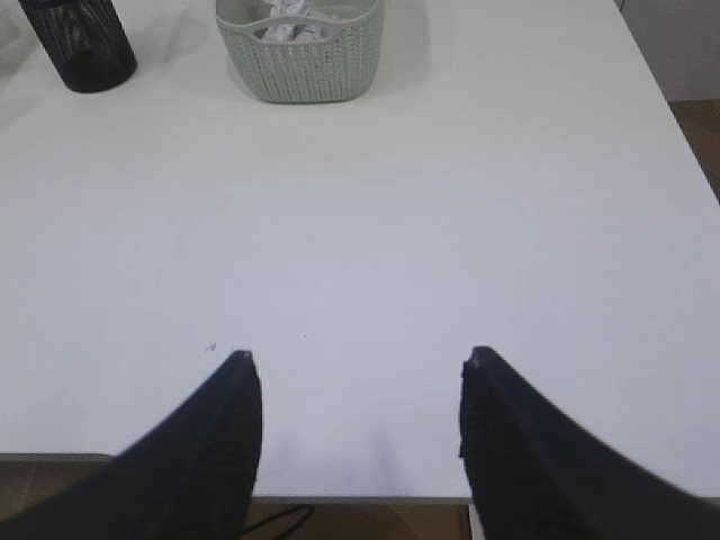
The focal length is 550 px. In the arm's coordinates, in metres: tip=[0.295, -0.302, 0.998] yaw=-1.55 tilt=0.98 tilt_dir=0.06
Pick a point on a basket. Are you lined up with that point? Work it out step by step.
Basket: pixel (333, 68)
Where the gripper would land if lowered vertically: (377, 506)
Offset right in the image: about -0.027 m
Offset up in the image: about 0.371 m
Image right, in the arm's axes = (cos(yaw), sin(yaw)) = (cos(-1.55), sin(-1.55)) = (0.021, -1.000)
Image up, in the arm's axes = (-sin(yaw), cos(yaw)) = (1.000, 0.021)
Move = offset right * image right + offset up * image up = -0.027 * (0.021, -1.000) + 0.371 * (1.000, 0.021) = (0.370, 0.035) m
New position = tip + move = (0.295, -0.302) + (0.370, 0.035) = (0.665, -0.267) m
Distance to move = sqrt(0.370^2 + 0.035^2) = 0.372 m
Lined up (within 0.02 m)? 0.372 >= 0.02, so no
